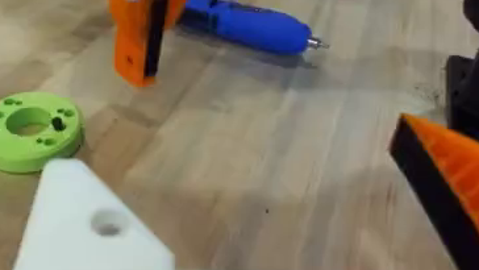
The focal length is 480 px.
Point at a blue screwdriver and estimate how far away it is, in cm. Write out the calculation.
Location: (263, 29)
Opposite edges: (251, 46), (261, 8)
Apparent span = sqrt((261 - 251)**2 + (46 - 8)**2) = 39 px
Physical span ~ 4.4 cm
Depth = focal length * physical span / apparent span = 480 * 4.4 / 39 = 54.2 cm
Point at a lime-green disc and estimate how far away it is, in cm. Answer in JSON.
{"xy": [30, 127], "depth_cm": 42.8}
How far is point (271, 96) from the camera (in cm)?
48.8
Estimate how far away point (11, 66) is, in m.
0.510
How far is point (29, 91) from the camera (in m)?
0.475
